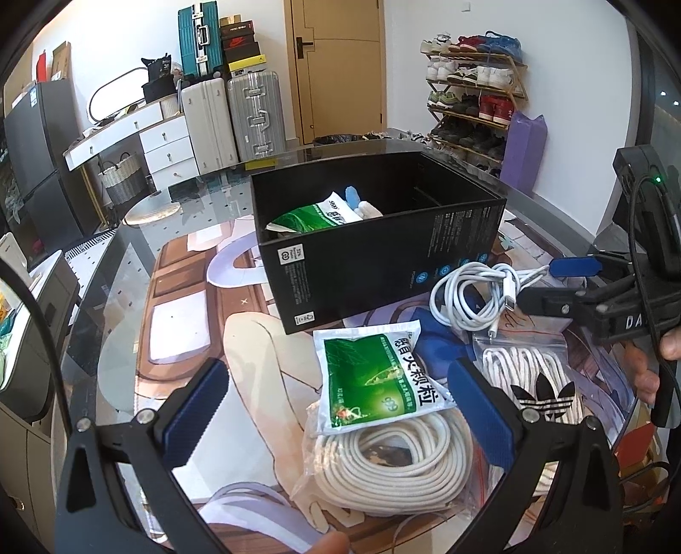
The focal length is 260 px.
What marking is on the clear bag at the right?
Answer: It has a black three-leaf logo with stripes across it.
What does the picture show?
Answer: Gripper jaws reach over a table holding a black box, a packet and bundles of white cable, with suitcases and a shoe rack in the background.
is the black open box at (374, 251) further away than 300 millimeters from cam
Answer: No.
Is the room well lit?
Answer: Yes, the room is brightly and fairly evenly lit.
